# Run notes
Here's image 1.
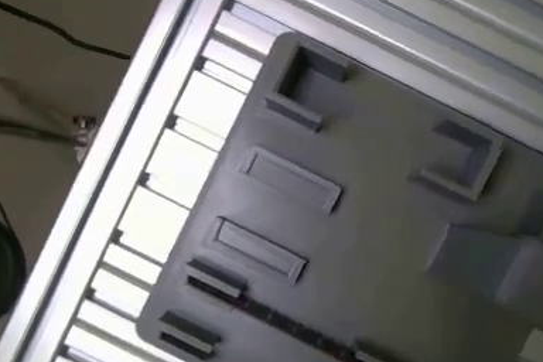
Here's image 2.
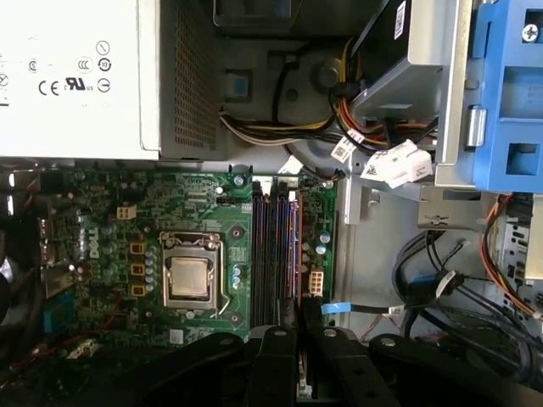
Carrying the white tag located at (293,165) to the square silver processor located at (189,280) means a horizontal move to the left in the frame.
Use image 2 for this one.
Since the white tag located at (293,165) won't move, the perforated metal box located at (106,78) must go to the right in the image to meet it.
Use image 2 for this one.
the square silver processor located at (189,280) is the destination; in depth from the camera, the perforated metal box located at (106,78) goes farther
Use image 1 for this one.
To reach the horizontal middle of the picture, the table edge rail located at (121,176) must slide right.
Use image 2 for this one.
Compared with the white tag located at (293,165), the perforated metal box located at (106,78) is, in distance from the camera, closer.
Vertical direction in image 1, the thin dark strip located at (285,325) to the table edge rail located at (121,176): up.
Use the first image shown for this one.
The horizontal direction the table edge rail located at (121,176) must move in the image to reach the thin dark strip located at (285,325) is right.
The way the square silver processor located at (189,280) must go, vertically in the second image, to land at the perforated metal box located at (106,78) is up.
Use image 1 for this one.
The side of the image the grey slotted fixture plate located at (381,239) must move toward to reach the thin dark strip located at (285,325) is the left.
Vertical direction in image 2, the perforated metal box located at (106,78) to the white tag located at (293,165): down.
